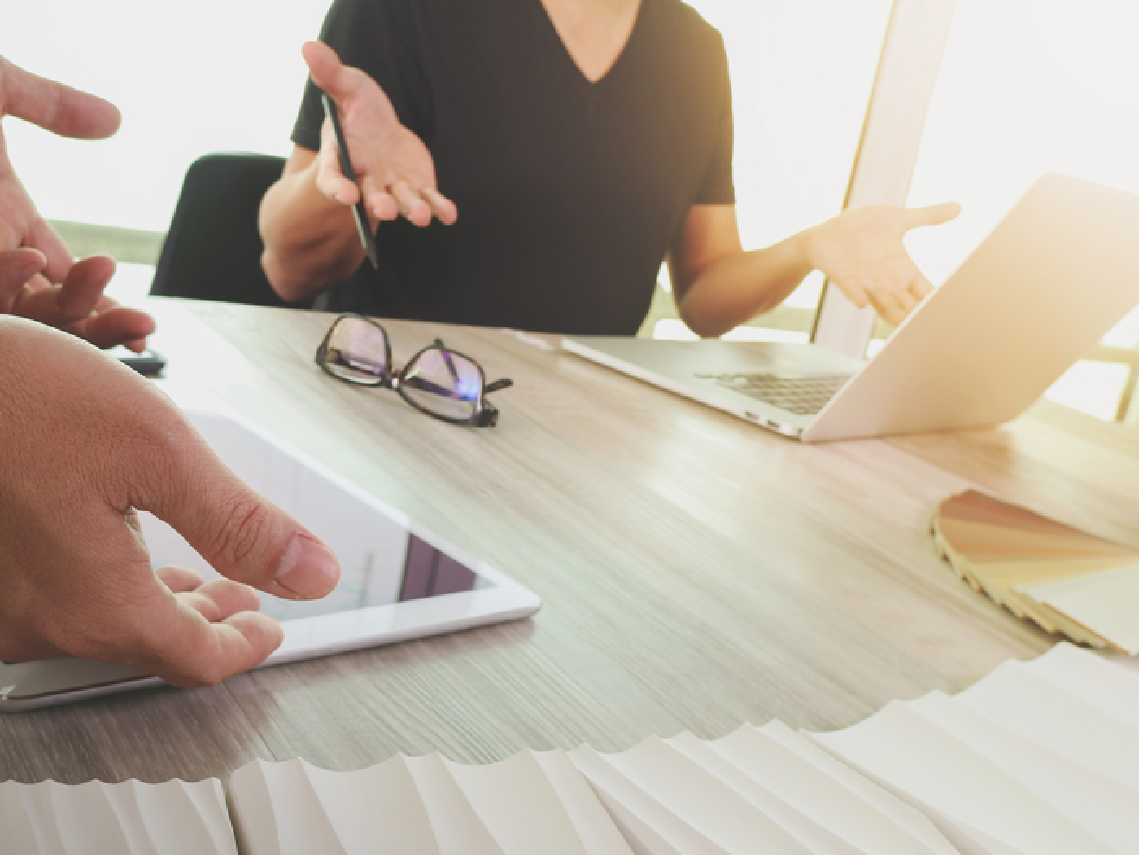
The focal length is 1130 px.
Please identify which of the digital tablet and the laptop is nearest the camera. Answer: The digital tablet, I think.
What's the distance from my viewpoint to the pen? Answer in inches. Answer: 28.5 in from the camera.
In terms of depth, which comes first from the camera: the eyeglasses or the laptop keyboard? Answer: I'd say the eyeglasses.
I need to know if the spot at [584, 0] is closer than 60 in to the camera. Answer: yes
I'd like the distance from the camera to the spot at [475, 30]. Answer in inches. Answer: Somewhere near 39.7 in.
